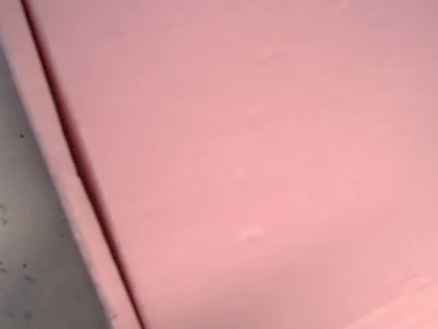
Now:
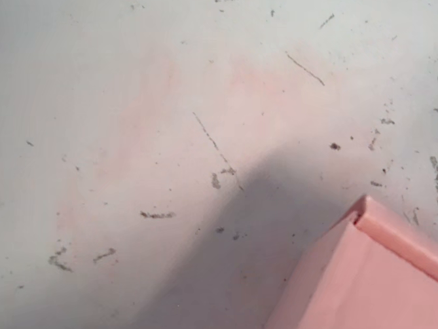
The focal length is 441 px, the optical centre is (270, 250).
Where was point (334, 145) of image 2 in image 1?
out of view
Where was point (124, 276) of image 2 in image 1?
out of view
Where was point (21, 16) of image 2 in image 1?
out of view
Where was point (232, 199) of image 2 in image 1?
out of view
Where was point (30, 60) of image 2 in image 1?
out of view
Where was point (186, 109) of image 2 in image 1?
out of view
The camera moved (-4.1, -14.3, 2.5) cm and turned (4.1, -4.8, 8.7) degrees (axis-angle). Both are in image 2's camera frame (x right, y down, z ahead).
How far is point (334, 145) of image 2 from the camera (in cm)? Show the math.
Match in image 1: out of view, so can't triangulate
Depth ≈ 16.5 cm
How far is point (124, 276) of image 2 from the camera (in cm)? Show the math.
Match in image 1: out of view, so can't triangulate
Depth ≈ 13.3 cm
